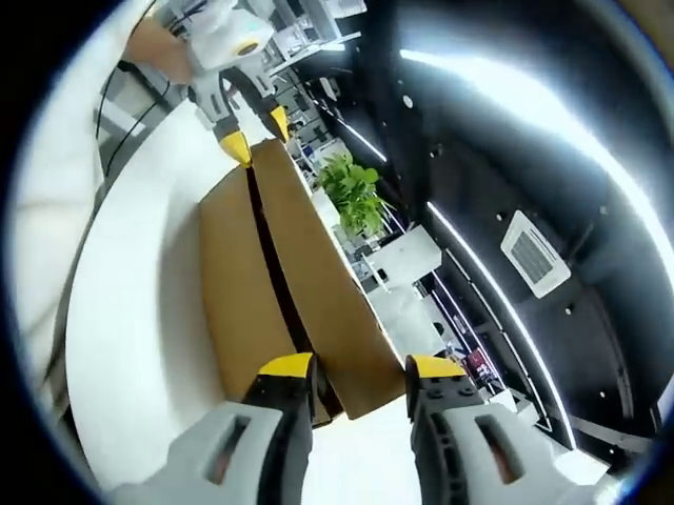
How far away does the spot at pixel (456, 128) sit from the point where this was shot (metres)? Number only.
2.293
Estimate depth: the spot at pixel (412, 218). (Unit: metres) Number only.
5.382
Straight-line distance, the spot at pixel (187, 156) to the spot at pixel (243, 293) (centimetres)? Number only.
28.0
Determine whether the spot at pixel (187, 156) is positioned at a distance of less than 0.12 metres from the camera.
No
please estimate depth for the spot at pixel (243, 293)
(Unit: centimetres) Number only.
16.5
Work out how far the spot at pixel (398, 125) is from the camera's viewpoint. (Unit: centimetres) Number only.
354.3
